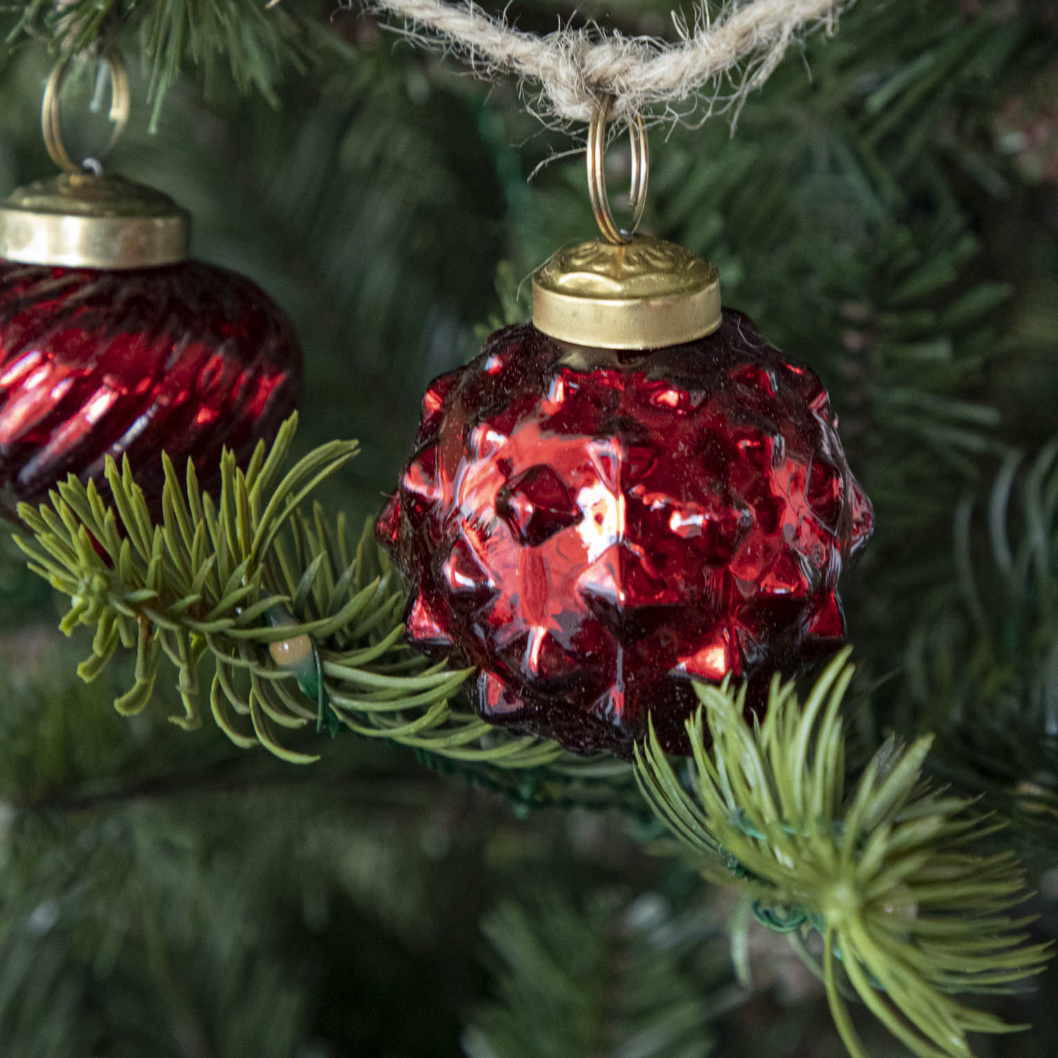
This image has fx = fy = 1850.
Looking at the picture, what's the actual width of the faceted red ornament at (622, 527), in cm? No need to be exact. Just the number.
5
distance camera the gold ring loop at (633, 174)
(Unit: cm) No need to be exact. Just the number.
20
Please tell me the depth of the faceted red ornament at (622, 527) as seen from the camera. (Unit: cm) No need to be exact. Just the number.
19
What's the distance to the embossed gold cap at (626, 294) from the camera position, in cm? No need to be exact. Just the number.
19
